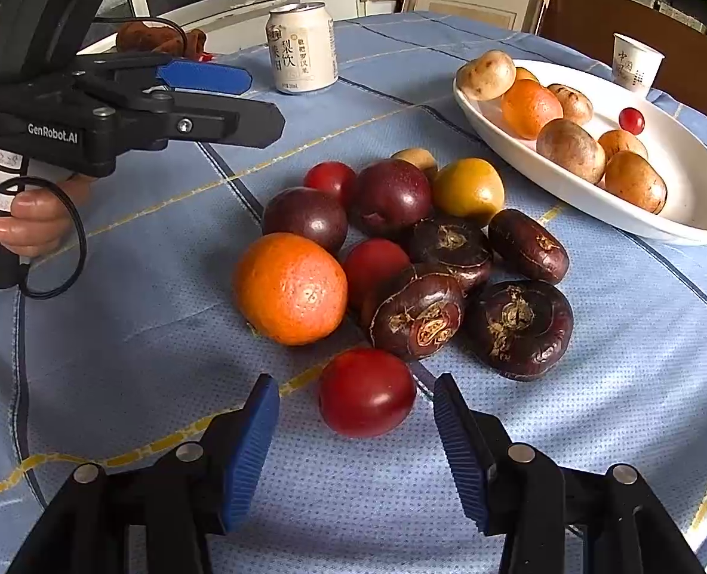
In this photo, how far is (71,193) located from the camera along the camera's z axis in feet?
0.493

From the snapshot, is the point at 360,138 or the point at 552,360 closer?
the point at 552,360

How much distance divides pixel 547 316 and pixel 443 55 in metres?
0.408

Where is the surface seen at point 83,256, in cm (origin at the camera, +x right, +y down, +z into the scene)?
(-16.8, -1.9, 18.4)

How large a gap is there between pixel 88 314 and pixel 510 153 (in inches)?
9.84

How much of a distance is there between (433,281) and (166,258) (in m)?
0.146

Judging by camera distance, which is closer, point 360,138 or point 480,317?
point 480,317

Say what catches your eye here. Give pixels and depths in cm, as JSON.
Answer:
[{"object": "red tomato", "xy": [368, 391], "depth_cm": 11.0}]

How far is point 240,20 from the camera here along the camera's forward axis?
1050 millimetres

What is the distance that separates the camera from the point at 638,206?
15.7 cm

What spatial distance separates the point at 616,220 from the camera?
15.8 centimetres

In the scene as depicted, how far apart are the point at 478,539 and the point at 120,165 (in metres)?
0.361

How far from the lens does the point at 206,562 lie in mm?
45

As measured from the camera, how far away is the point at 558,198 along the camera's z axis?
0.200 m

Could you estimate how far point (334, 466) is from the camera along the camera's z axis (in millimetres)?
117

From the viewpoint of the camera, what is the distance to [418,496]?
10.9 centimetres

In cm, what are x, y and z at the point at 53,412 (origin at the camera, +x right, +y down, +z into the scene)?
(-14.2, 5.9, 12.3)

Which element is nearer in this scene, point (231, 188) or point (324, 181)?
point (324, 181)
